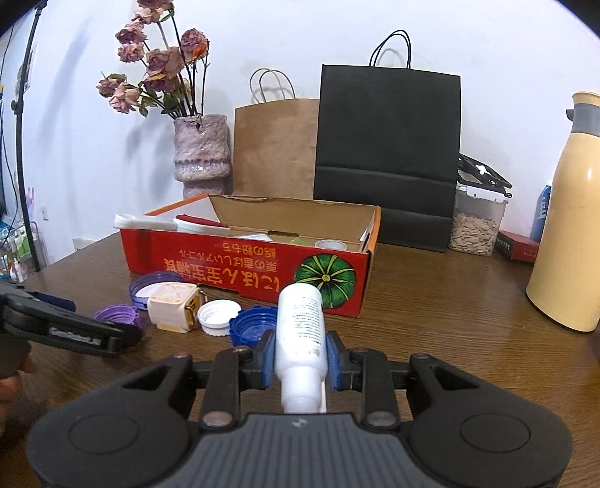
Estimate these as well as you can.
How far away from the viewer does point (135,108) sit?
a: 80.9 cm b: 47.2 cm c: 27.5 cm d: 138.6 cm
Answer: b
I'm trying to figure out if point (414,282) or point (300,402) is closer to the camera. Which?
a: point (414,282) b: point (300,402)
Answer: b
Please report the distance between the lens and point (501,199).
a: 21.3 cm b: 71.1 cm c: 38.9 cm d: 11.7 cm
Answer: c
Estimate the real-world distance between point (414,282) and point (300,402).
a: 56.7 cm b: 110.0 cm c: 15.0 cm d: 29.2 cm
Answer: d
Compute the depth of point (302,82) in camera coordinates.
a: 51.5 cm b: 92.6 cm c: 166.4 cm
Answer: a
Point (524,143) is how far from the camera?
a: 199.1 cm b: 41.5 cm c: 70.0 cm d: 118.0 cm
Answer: b
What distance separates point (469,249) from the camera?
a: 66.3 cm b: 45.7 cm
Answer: b
